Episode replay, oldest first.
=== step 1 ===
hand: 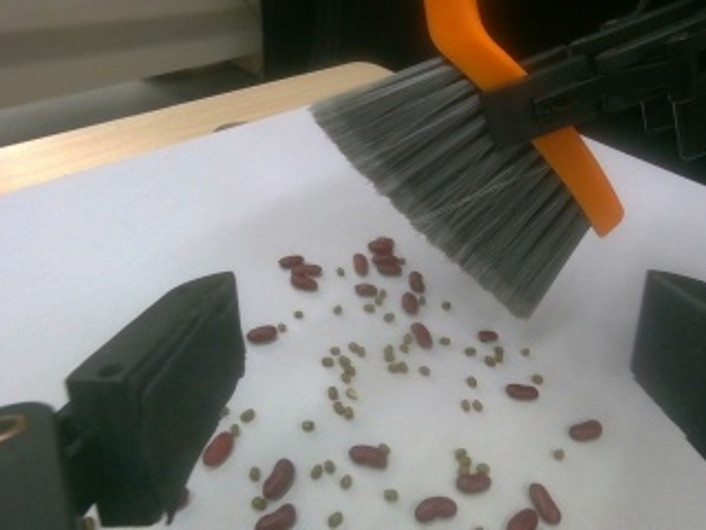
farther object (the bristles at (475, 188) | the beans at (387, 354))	The beans
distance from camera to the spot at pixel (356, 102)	19 cm
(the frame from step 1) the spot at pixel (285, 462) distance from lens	20 cm
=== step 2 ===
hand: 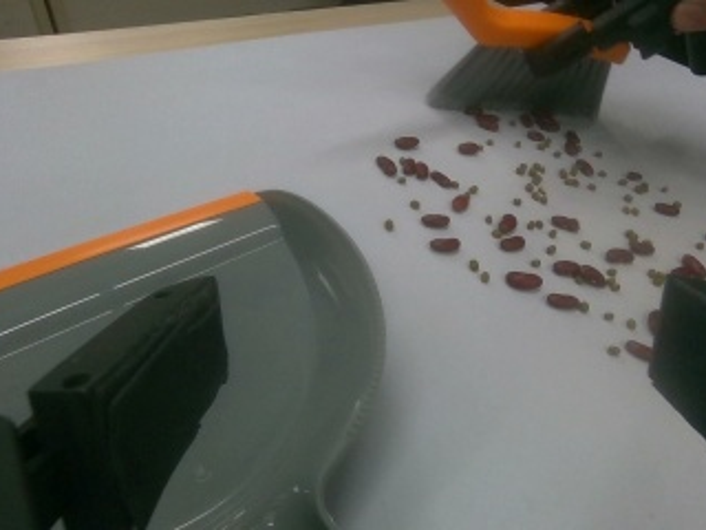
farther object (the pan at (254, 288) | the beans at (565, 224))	The beans
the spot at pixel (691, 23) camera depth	26 cm
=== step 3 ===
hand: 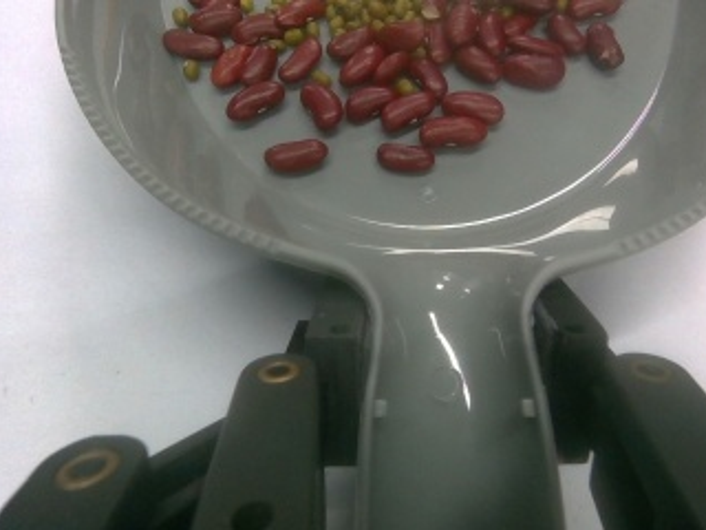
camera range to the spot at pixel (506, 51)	14 cm
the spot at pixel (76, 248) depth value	13 cm
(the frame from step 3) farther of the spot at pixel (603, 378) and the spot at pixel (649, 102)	The spot at pixel (649, 102)
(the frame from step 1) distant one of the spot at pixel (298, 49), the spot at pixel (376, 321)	The spot at pixel (298, 49)
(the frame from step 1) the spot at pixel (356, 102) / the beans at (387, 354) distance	12 cm
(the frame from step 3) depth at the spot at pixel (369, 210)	11 cm
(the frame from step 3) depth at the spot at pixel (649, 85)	12 cm
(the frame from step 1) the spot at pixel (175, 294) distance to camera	8 cm
